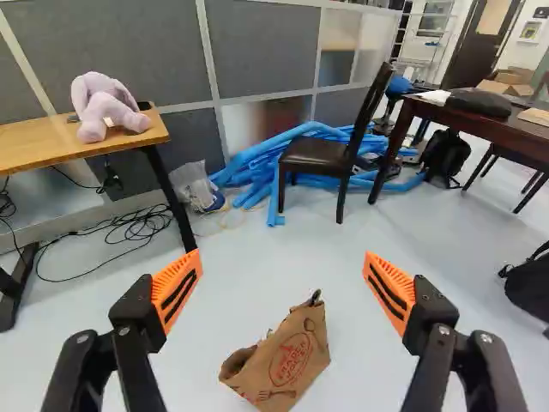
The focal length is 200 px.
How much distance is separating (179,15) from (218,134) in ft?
2.074

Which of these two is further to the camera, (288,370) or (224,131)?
(224,131)

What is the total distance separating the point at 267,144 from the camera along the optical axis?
1.378 meters

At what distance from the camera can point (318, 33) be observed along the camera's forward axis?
4.748ft

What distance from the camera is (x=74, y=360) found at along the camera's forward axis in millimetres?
90

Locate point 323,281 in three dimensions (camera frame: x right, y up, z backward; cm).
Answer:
(23.1, -36.6, -110.7)

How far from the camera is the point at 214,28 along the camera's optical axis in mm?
1123

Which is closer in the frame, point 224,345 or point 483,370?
point 483,370

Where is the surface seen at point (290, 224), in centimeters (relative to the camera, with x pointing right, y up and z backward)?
(6.4, -7.1, -143.5)

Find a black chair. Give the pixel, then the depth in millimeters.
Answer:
[316, 155], 1275 millimeters

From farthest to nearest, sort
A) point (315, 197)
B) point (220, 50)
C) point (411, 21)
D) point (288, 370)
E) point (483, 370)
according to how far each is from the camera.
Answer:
1. point (411, 21)
2. point (315, 197)
3. point (220, 50)
4. point (288, 370)
5. point (483, 370)

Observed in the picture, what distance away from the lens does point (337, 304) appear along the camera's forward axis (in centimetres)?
101.6

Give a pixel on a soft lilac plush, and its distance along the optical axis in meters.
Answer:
(108, 106), 0.739 meters

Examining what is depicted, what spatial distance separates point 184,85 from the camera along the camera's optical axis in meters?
1.199

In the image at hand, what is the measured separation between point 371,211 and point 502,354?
1.581m

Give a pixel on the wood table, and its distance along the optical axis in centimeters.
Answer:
(51,145), 72.7 centimeters

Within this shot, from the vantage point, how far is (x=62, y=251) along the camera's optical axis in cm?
123.2

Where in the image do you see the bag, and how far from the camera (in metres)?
[287, 366], 0.693 metres

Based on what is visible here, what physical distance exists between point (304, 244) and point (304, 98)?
121.2cm

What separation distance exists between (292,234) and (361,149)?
3.442 feet

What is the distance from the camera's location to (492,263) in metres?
1.211
